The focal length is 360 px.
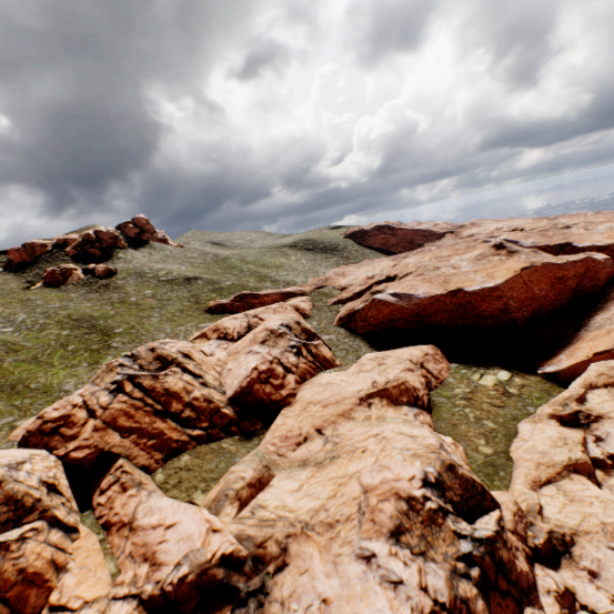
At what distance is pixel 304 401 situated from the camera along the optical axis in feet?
114

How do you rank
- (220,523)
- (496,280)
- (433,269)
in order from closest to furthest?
(220,523), (496,280), (433,269)

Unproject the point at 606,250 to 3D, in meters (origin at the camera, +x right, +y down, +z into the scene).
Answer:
(51.70, -9.66, 61.98)

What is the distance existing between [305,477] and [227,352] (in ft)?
70.6

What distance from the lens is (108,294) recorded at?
2460 inches

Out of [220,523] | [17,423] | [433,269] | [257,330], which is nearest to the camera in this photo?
[220,523]

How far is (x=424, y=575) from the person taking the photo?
17.2 m

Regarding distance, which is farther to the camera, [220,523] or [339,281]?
[339,281]

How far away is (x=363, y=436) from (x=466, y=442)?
1106cm

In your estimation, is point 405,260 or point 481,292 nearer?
point 481,292

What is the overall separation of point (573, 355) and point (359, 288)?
31383 millimetres

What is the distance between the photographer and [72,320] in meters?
53.5

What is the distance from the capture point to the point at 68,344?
47.3 m

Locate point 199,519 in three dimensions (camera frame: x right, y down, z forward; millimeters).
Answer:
(-6996, 13812, 22830)

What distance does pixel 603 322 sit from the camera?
43755 mm

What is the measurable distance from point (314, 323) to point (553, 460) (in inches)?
1354

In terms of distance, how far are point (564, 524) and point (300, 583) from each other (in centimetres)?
1729

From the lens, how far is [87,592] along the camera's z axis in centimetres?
2034

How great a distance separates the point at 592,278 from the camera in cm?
5391

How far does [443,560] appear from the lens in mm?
17823

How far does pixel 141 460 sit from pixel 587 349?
4617 centimetres

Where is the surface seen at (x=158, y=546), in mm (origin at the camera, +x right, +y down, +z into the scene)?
(-9278, 14991, 21868)

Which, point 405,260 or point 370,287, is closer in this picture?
point 370,287
